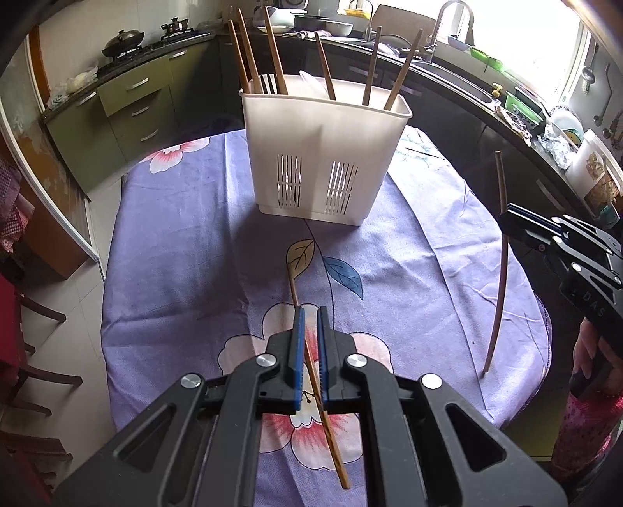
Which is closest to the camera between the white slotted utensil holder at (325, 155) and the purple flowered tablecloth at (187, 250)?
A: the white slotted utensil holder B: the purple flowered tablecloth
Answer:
A: the white slotted utensil holder
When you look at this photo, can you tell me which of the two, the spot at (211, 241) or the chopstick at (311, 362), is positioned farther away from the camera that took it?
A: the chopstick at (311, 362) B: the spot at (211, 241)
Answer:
B: the spot at (211, 241)
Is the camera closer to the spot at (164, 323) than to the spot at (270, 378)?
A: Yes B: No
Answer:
B: No
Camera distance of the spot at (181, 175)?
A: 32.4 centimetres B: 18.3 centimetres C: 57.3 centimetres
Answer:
A: 32.4 centimetres
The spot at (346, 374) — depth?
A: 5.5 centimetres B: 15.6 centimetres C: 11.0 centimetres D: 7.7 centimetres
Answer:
D: 7.7 centimetres
